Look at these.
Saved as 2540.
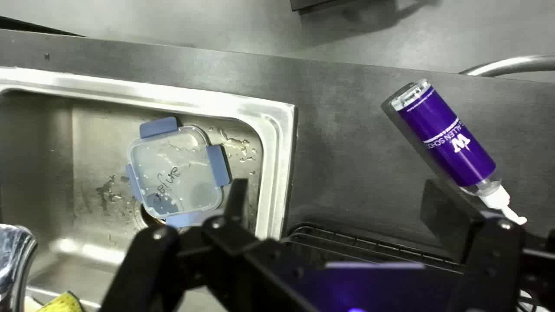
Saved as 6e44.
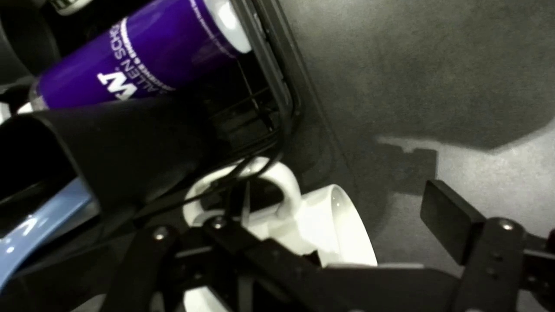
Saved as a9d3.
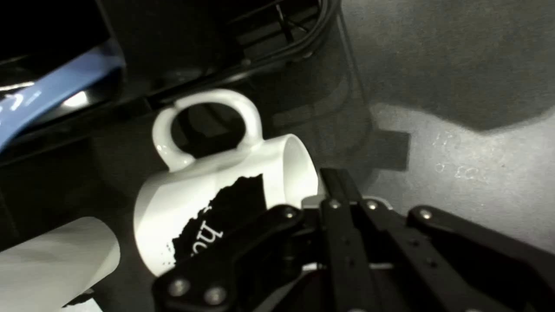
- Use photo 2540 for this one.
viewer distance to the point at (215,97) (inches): 17.7
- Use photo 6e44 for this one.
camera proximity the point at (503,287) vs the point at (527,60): point at (503,287)
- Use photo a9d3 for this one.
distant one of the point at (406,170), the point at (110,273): point at (110,273)
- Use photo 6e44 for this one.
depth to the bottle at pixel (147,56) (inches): 6.7
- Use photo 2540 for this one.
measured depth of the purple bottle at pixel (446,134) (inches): 14.4
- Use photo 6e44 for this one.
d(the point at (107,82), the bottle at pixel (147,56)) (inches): 1.2
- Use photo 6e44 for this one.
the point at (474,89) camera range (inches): 8.0
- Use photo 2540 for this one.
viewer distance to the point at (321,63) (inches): 16.5
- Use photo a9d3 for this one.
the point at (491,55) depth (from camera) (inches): 7.9
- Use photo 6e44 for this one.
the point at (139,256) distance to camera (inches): 3.7
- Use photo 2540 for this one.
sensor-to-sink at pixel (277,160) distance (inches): 17.8
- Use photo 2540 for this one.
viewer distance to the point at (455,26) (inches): 44.5
